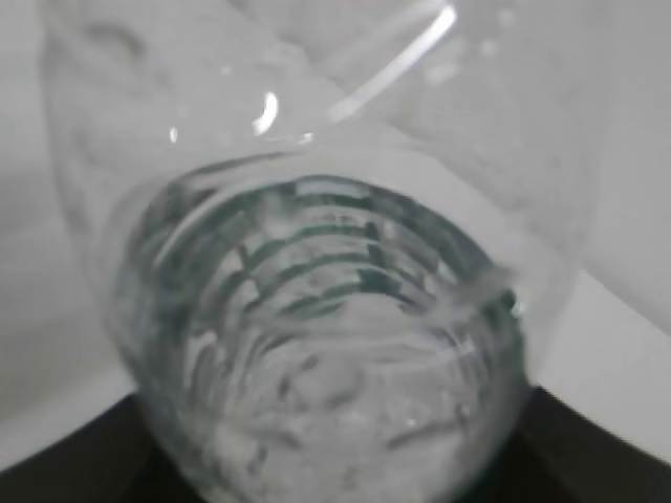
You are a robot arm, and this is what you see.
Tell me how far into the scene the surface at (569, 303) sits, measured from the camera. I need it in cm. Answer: Roughly 38.6 centimetres.
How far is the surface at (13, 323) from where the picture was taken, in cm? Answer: Roughly 23.6 centimetres from the viewpoint.
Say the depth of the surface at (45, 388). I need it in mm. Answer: 220 millimetres from the camera.
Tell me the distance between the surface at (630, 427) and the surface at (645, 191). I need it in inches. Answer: About 6.6 inches apart.
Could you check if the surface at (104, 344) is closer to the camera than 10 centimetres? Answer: No
